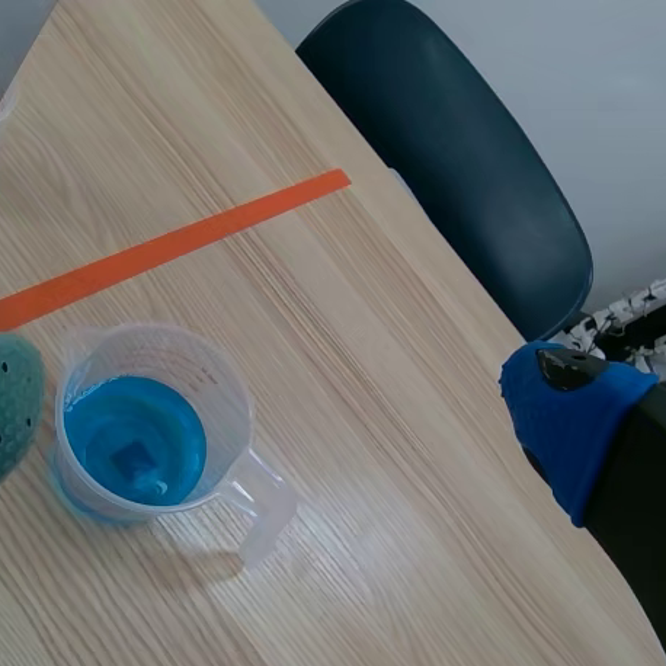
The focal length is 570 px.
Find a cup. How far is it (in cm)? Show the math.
Pixel: (167, 355)
Edge pixels: (153, 518), (208, 342)
Size in pixels = √((208 - 153)² + (518 - 342)²) = 184 px
Actual size ≈ 9.0 cm
Depth = focal length × actual size / size in pixels = 570 × 9.0 / 184 = 27.9 cm
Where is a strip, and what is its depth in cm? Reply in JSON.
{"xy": [13, 311], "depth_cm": 33.8}
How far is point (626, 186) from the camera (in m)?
1.424
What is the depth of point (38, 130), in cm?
39.9
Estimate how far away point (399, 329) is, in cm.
49.9
